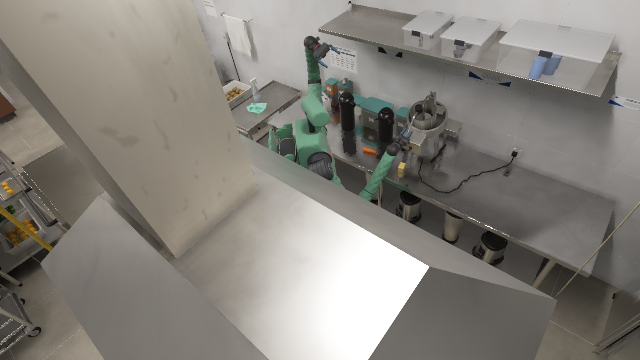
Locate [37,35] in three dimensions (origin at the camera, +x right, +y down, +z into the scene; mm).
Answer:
(-412, -211, 498)

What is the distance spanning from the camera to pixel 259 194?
101.8cm

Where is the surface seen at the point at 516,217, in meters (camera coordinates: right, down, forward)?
(1.367, 0.261, 2.373)

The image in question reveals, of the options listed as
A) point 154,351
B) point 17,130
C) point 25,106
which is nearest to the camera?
point 154,351

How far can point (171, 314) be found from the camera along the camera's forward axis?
87.6 centimetres

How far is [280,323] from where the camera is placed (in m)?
0.748

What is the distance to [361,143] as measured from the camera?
3.081 meters

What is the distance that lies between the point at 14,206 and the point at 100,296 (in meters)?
3.997

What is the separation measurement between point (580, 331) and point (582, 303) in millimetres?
246

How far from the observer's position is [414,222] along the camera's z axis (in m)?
3.116

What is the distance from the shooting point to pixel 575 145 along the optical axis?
2320mm

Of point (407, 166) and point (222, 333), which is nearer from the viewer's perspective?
point (222, 333)

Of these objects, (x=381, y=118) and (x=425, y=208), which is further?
(x=425, y=208)

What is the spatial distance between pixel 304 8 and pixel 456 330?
3.048m

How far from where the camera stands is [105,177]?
75.4cm

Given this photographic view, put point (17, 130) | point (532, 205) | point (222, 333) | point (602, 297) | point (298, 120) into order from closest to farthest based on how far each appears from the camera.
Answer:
point (222, 333)
point (298, 120)
point (532, 205)
point (602, 297)
point (17, 130)

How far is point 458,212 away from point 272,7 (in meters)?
2.605

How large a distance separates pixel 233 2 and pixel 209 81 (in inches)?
137.96

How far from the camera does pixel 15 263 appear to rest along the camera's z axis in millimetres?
3354

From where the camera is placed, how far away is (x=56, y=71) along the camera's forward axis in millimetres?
533

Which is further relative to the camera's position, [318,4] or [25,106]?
[25,106]

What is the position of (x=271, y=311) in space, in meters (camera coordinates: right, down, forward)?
(-0.109, 0.296, 0.768)

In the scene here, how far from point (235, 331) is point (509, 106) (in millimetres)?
2453
